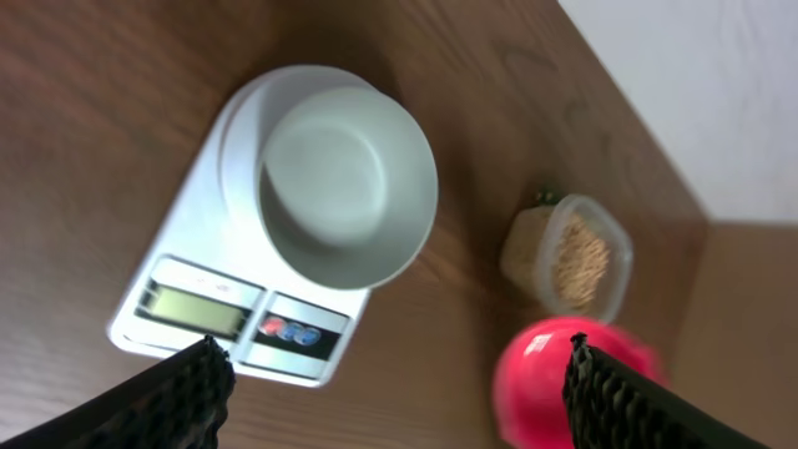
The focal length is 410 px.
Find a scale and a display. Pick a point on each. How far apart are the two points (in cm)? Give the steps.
Scale: at (217, 287), depth ~ 25.7 cm
Display: at (181, 307), depth ~ 24.8 cm
Difference across the image ~ 2.1 cm
Depth difference = 25.7 - 24.8 = 0.9 cm
Distance = sqrt(difference across the image**2 + depth difference**2) = sqrt(2.1**2 + 0.9**2) = 2.3 cm
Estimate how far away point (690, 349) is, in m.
0.77
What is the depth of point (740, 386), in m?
0.70
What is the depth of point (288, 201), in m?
0.26
